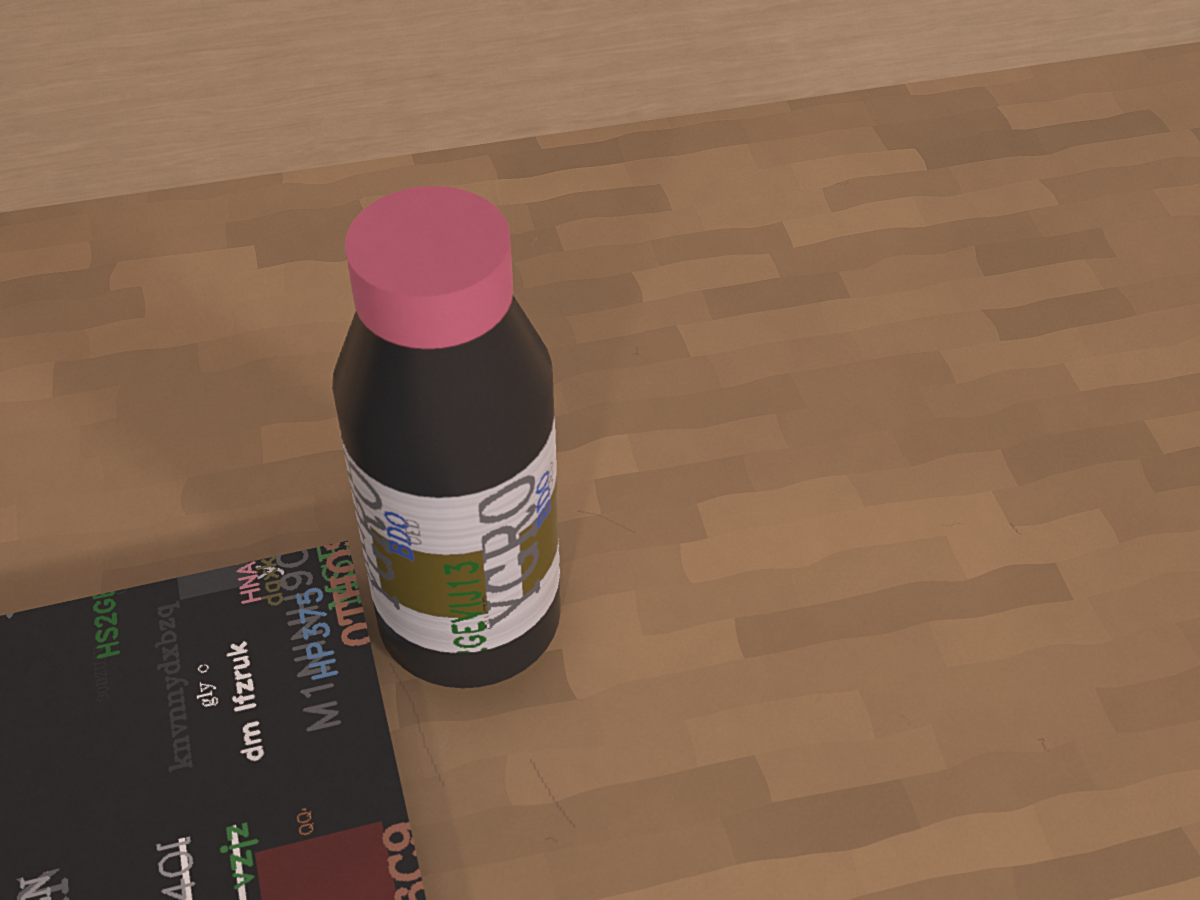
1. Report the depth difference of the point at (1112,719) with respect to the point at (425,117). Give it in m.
-1.391
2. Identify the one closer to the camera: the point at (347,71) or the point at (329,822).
point at (329,822)
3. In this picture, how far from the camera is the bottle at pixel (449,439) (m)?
0.293
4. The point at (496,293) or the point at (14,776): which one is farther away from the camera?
point at (14,776)
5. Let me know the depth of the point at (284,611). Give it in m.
0.358
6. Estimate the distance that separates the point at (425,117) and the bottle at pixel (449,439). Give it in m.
1.506
